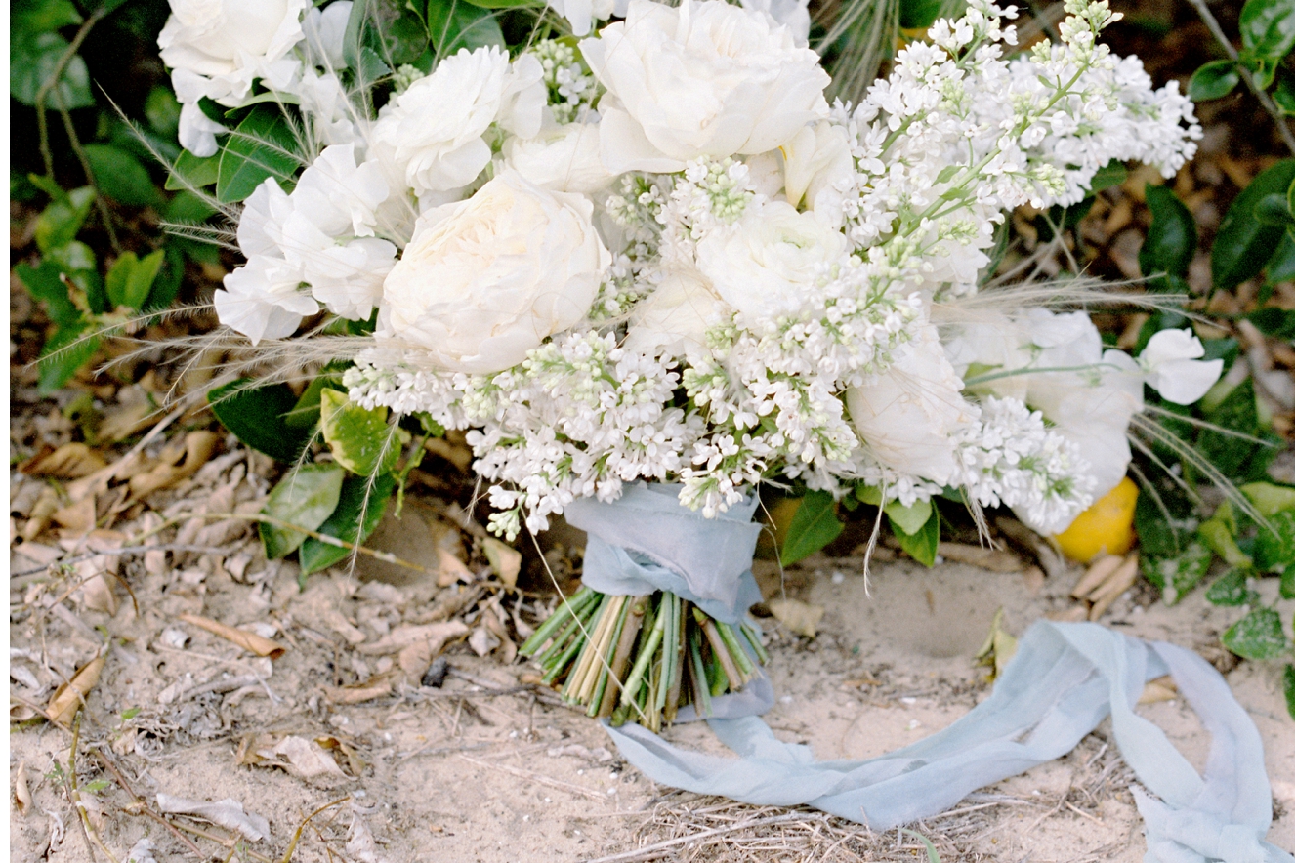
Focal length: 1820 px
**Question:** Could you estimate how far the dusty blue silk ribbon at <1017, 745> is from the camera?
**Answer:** 744 mm.

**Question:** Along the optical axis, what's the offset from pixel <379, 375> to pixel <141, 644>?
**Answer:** 106 mm.

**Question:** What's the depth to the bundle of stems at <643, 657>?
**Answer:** 748 mm.

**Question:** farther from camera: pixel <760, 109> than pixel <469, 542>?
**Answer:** No.

